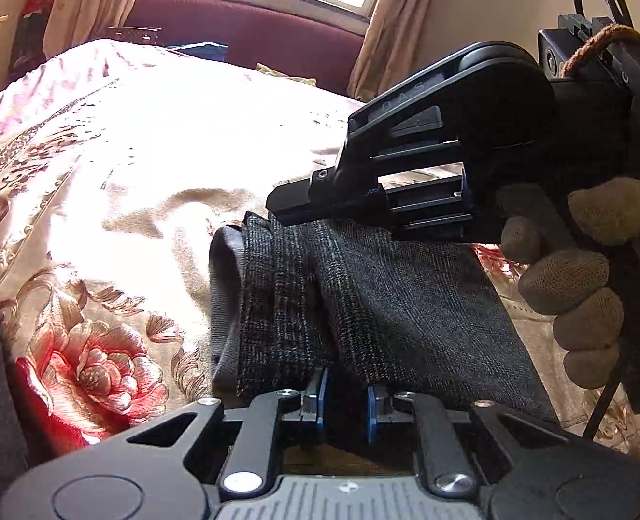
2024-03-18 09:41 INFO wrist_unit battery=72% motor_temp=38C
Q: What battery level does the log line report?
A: 72%
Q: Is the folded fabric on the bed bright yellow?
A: No
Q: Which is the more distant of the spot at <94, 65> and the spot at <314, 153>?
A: the spot at <94, 65>
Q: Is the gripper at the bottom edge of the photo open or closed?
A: Partly open
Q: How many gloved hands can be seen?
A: One
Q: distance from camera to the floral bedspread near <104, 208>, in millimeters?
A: ~258 millimeters
